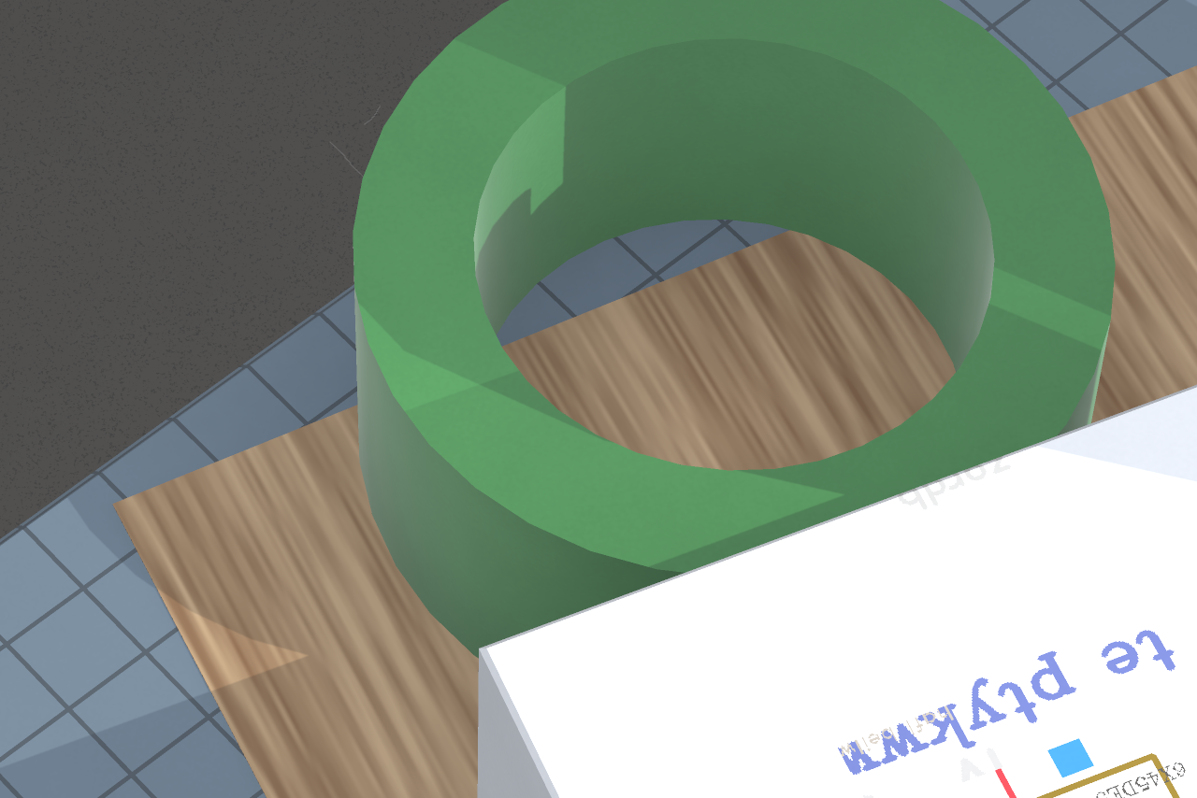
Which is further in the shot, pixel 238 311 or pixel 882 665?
pixel 238 311

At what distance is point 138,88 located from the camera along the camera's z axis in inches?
76.74

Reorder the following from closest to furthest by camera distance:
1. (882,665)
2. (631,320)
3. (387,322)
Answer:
(882,665), (387,322), (631,320)

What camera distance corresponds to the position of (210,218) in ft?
6.297

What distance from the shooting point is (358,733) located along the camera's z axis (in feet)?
2.587

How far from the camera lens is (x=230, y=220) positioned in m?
1.919

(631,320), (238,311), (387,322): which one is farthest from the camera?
(238,311)

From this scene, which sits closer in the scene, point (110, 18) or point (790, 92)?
point (790, 92)

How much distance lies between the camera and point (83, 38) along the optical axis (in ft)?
6.433

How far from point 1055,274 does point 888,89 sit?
41mm

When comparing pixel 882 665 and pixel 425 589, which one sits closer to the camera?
pixel 882 665

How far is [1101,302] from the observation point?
0.775 meters

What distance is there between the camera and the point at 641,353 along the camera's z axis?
2.708ft

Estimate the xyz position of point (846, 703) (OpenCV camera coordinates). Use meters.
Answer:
(0.033, 0.040, 0.710)

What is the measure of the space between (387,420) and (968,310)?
95 millimetres

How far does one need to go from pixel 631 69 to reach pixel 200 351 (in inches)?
43.26

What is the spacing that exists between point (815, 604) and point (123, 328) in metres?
1.193

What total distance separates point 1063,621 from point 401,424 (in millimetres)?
107

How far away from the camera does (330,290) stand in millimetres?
1904

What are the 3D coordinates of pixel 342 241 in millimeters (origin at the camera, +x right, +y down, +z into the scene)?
(-92, -57, 1915)

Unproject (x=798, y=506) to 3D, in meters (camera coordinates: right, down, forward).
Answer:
(0.028, 0.015, 0.755)

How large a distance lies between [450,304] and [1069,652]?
0.113m

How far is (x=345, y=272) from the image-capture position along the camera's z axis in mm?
1908
